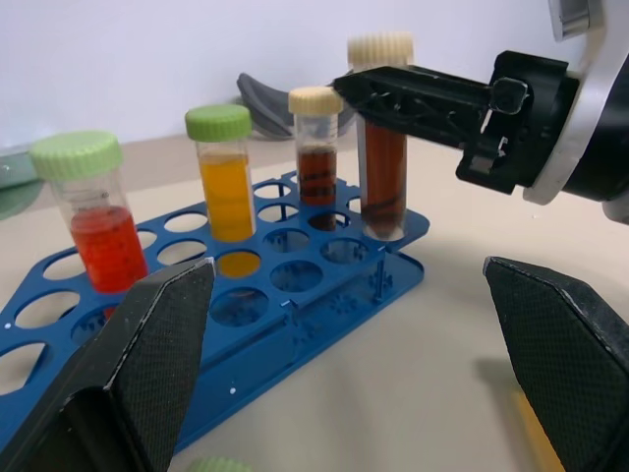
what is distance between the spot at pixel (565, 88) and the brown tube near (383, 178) 9.0 centimetres
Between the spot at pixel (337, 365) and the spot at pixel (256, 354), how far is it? 5.0 centimetres
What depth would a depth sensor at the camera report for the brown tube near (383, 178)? 21.2 centimetres
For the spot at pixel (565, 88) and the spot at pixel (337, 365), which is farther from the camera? the spot at pixel (337, 365)
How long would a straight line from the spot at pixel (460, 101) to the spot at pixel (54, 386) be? 16.3 centimetres
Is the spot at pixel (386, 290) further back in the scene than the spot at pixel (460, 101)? yes
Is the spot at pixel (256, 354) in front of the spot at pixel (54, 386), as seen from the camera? no
